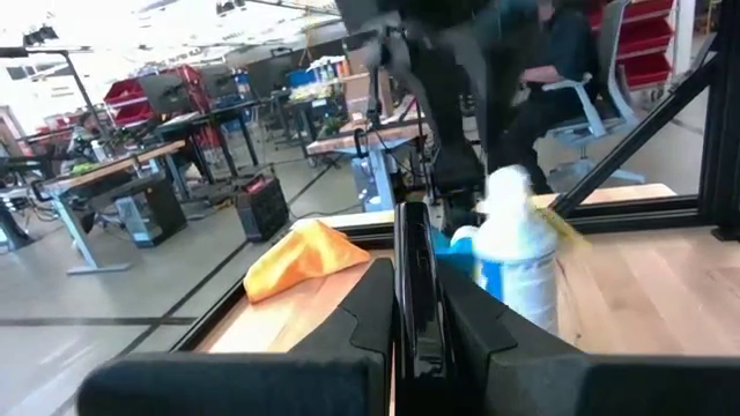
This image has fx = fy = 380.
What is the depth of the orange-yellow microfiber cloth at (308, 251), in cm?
64.6
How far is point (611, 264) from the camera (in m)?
0.51
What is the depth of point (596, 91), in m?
2.23
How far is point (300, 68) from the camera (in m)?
4.80
